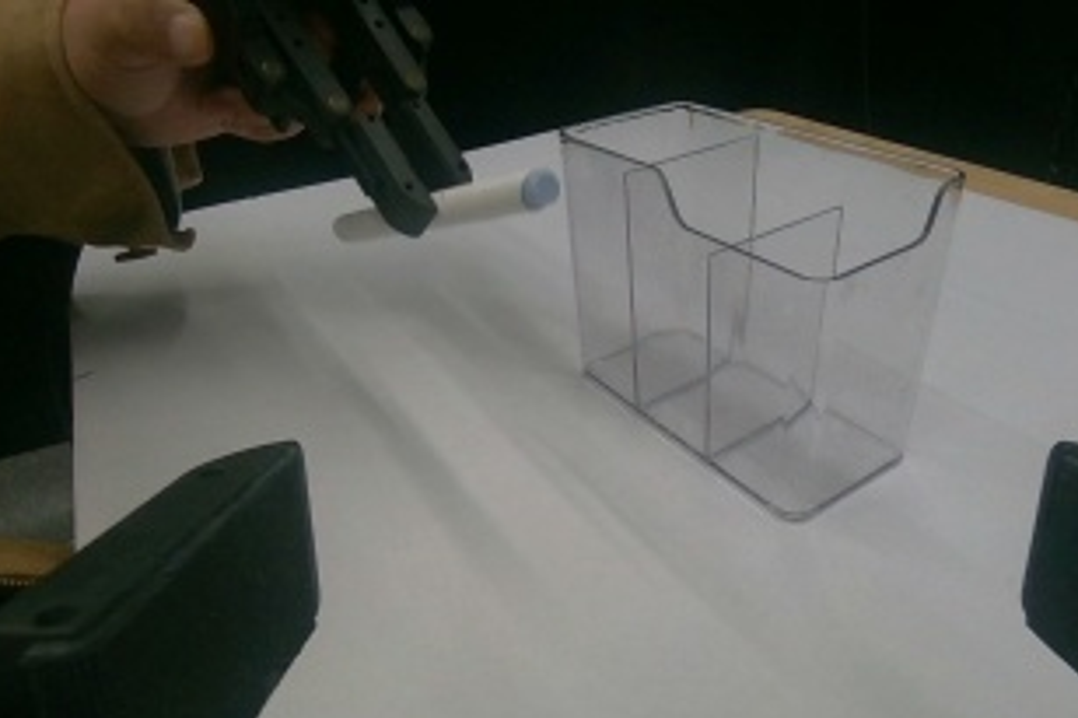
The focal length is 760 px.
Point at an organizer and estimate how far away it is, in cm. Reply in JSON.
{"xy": [743, 204], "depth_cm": 28.2}
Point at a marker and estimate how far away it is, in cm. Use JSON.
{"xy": [512, 194], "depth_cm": 26.7}
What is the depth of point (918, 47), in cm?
164.1
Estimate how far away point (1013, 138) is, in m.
1.782
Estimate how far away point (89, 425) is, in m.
0.317
